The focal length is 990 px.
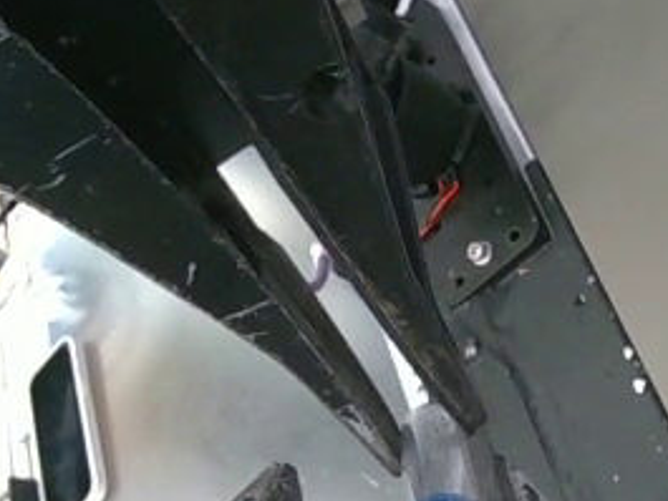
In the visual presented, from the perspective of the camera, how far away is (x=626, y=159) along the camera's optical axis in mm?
483

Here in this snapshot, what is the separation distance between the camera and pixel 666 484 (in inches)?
16.29

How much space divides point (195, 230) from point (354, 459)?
1.361 feet

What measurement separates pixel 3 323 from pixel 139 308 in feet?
0.75

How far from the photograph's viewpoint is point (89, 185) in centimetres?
15.5

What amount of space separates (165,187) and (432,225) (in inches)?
15.99

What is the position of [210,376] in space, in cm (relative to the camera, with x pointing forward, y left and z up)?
(69.1, 8.5, -8.8)

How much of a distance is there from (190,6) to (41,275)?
2.697ft

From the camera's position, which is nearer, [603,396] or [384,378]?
[603,396]

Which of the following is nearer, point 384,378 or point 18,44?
point 18,44

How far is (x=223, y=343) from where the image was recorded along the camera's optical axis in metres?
0.69

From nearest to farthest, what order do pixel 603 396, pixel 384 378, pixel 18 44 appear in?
pixel 18 44, pixel 603 396, pixel 384 378

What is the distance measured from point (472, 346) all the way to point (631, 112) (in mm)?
143

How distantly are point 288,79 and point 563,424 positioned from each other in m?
0.35

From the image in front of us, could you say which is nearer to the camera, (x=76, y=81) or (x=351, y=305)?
(x=76, y=81)

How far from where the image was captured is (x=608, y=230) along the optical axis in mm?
479

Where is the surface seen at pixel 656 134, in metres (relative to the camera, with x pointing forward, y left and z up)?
(0.475, -0.157, 0.056)

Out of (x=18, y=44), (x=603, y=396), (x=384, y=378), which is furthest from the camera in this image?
(x=384, y=378)

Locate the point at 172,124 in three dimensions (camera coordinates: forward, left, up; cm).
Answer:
(18.9, 2.9, 2.3)

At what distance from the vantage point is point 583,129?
1.673 feet

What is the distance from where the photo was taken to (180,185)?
164 mm

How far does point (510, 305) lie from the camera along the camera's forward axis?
507mm

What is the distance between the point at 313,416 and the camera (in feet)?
1.96
